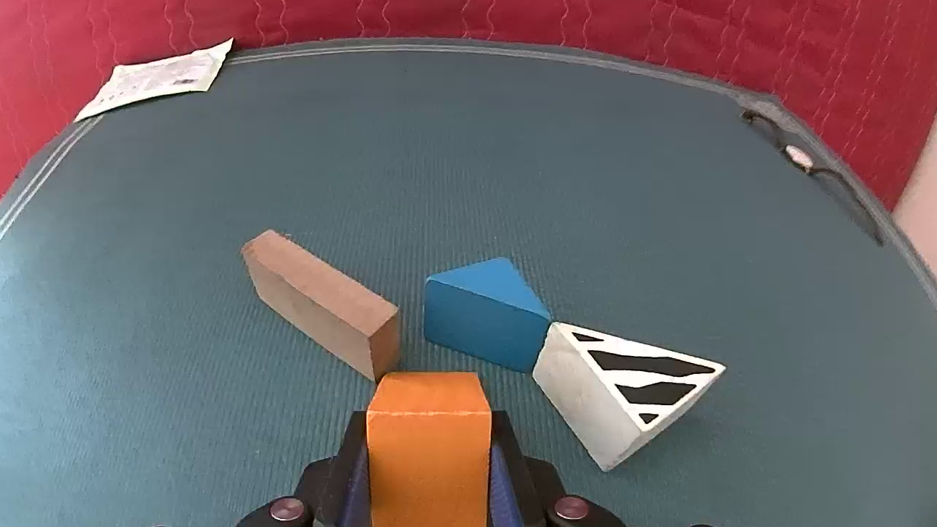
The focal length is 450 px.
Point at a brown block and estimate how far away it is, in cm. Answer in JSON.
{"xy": [323, 306], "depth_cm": 12.7}
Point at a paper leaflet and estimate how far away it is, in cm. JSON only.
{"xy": [160, 78], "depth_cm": 31.0}
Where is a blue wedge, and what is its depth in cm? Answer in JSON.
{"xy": [483, 314], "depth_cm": 13.4}
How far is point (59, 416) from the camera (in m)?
0.123
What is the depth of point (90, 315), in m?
0.154
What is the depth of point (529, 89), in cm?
30.1
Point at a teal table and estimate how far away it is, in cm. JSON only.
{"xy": [142, 379], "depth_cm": 13.7}
